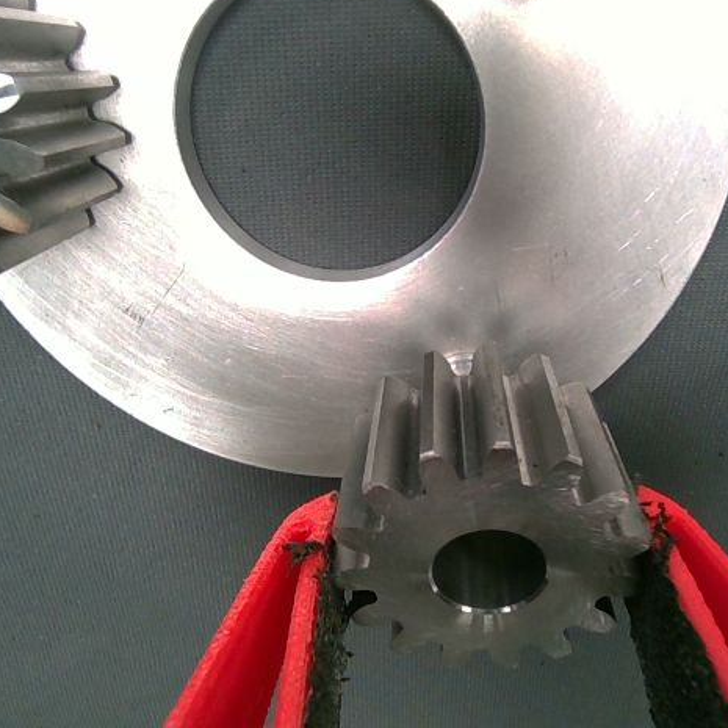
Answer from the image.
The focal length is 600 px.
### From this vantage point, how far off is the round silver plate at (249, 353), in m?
0.114 m

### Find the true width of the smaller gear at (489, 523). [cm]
4.0 cm

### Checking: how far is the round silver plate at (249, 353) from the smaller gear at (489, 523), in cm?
6.1 cm

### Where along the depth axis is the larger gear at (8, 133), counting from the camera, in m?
0.075 m

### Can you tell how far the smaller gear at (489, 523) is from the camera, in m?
0.075 m

